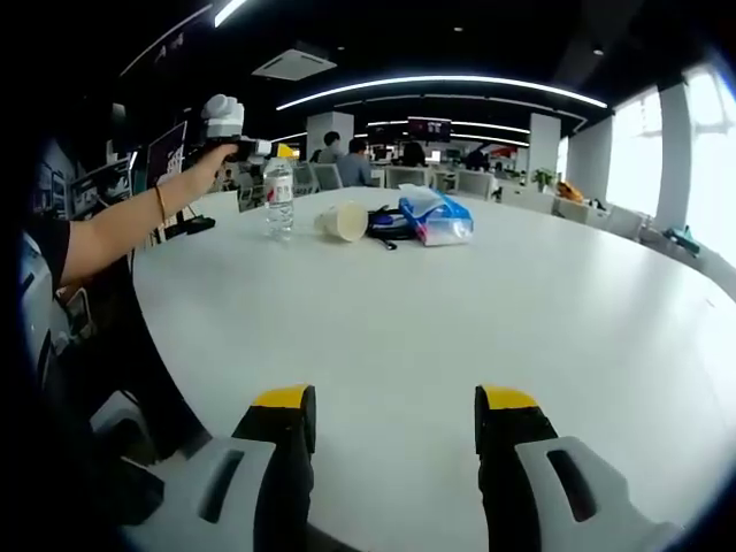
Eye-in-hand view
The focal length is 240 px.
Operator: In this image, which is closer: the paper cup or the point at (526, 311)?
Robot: The point at (526, 311)
